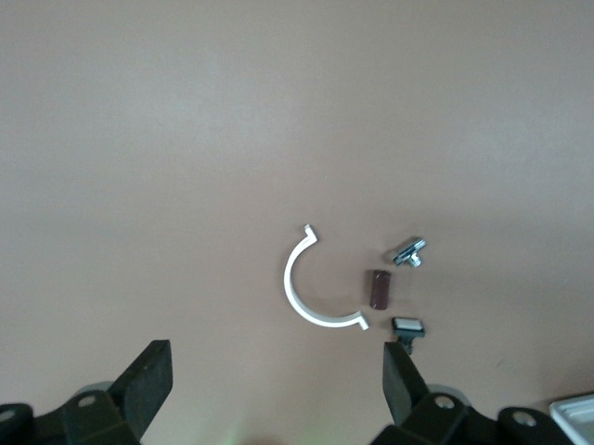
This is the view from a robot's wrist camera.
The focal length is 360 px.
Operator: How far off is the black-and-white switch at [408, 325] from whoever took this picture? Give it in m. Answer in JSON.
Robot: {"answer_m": 0.593}
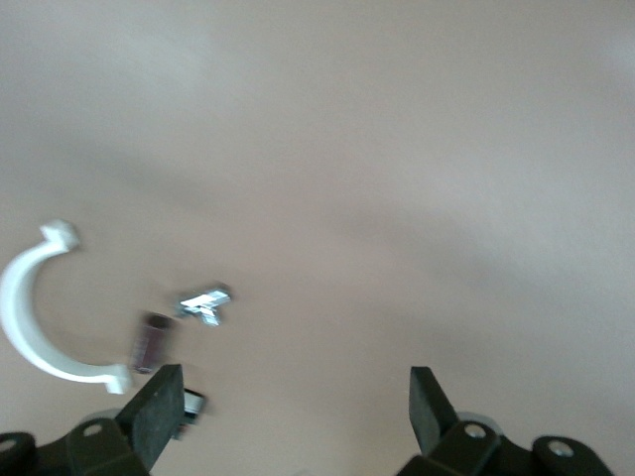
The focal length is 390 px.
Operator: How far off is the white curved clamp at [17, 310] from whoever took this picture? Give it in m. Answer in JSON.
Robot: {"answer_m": 0.411}
